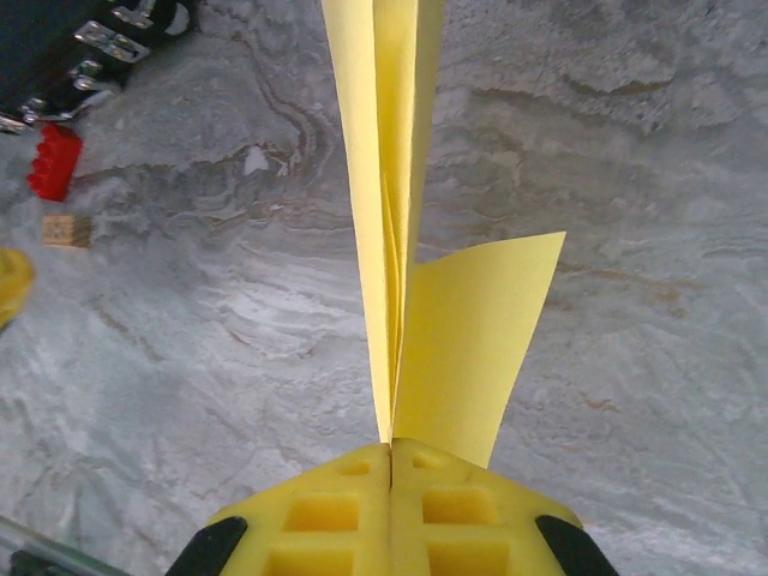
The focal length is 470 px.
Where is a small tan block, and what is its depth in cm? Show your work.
Pixel: (66, 232)
Opposite edges: (67, 214), (67, 247)
Size in pixels = 247 - 214 = 33 px
Physical size ~ 3.0 cm
Distance = focal length * physical size / size in pixels = 470 * 3.0 / 33 = 42.7 cm
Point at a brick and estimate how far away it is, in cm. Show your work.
Pixel: (54, 162)
Opposite edges: (44, 199), (65, 126)
Size in pixels = sqrt((65 - 44)**2 + (199 - 126)**2) = 76 px
Physical size ~ 7.1 cm
Distance = focal length * physical size / size in pixels = 470 * 7.1 / 76 = 43.9 cm
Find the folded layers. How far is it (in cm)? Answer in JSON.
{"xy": [390, 204], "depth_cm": 9.4}
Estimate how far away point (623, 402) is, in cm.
17.8
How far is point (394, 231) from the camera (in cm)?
9.4
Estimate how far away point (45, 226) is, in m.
0.43
